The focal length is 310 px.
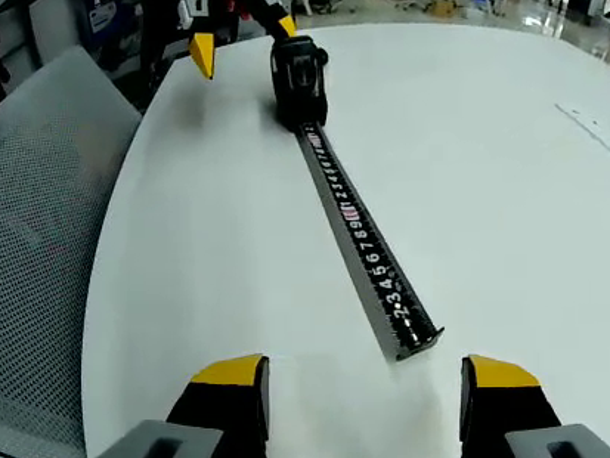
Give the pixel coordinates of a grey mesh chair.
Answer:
(0,272)

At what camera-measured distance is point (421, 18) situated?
9.989 ft

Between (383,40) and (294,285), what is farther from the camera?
(383,40)

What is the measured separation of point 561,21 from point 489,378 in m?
5.892

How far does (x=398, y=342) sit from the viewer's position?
5.75 inches

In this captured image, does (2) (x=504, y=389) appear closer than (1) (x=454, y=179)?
Yes

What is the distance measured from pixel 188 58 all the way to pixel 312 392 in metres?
0.632

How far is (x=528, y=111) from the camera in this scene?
0.301 m

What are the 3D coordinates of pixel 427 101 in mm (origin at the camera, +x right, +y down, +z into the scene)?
(139, -149, 321)

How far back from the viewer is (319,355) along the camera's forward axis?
0.528ft

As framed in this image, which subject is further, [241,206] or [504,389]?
[241,206]

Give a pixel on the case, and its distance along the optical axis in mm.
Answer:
[299, 76], 267 mm

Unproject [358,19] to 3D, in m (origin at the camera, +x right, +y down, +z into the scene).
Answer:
(0.513, -2.413, 3.001)

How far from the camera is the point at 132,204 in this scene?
0.259 meters

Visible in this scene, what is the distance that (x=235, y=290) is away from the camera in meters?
0.192

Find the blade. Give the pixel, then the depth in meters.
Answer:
(358, 237), 0.195 meters

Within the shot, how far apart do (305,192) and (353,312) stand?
105 mm

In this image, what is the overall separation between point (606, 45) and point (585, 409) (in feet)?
19.344

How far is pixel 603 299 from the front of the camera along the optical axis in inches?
5.62

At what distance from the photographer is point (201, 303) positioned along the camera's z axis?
0.188m
